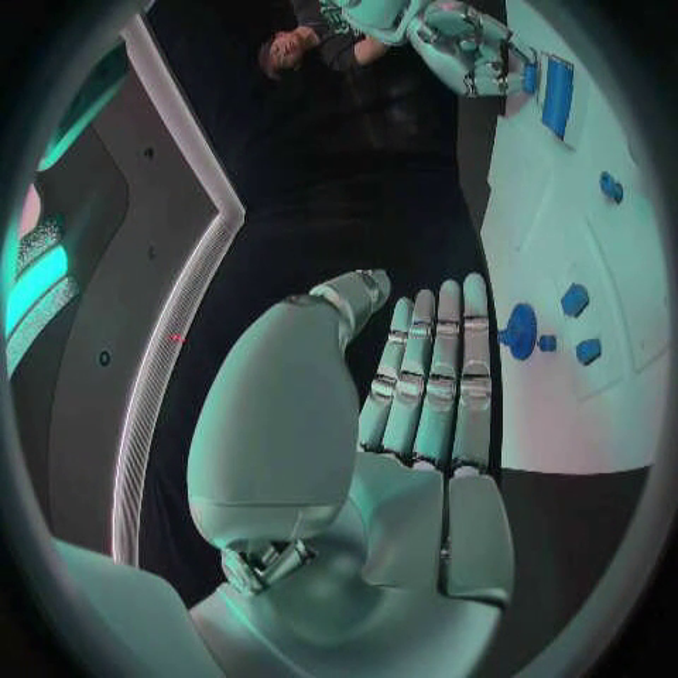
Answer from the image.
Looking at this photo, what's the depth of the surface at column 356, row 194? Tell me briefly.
The camera sees the surface at column 356, row 194 at a depth of 89.3 cm.
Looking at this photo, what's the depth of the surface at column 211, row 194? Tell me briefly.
The camera sees the surface at column 211, row 194 at a depth of 121.3 cm.
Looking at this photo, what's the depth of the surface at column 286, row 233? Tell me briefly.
The camera sees the surface at column 286, row 233 at a depth of 103.3 cm.
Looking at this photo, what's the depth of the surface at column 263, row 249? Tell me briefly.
The camera sees the surface at column 263, row 249 at a depth of 108.1 cm.
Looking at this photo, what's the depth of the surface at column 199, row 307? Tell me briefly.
The camera sees the surface at column 199, row 307 at a depth of 123.3 cm.
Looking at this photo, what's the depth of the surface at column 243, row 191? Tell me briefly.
The camera sees the surface at column 243, row 191 at a depth of 135.0 cm.
